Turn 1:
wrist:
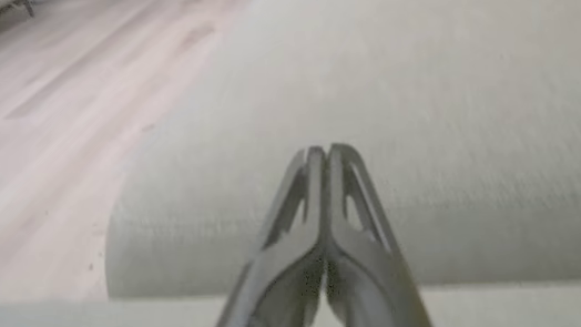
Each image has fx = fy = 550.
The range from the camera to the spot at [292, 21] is 0.652 metres.
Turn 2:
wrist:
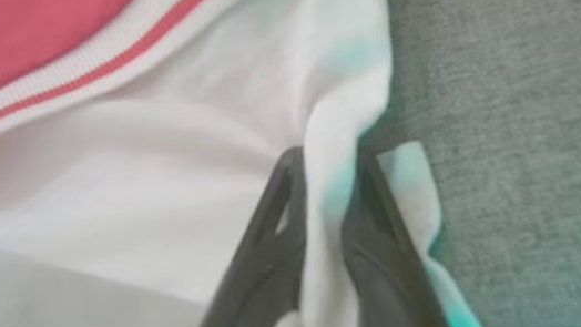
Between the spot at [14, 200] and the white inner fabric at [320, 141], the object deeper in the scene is the spot at [14, 200].
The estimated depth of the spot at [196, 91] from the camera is 0.110 metres.
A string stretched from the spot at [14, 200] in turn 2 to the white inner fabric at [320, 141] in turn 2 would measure 0.066 metres.
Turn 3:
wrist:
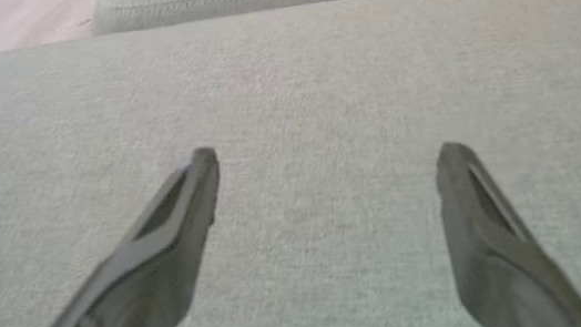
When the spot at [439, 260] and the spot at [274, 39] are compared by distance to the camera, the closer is the spot at [439, 260].
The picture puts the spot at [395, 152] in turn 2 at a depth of 0.095 metres.
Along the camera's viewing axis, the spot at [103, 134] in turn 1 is 1.401 metres out.
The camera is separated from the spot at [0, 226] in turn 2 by 0.112 metres.
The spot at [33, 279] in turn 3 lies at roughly 0.203 metres from the camera.
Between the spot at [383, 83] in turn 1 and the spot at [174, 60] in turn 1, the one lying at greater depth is the spot at [174, 60] in turn 1.
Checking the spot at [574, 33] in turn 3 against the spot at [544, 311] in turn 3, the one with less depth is the spot at [544, 311] in turn 3.
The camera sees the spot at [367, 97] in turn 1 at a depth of 0.453 metres.
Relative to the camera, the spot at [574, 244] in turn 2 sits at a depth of 0.080 metres.
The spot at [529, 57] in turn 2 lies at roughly 0.096 metres from the camera.
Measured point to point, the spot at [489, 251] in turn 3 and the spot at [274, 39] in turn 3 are 0.261 metres apart.
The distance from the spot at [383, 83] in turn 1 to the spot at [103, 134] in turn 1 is 1.086 metres.
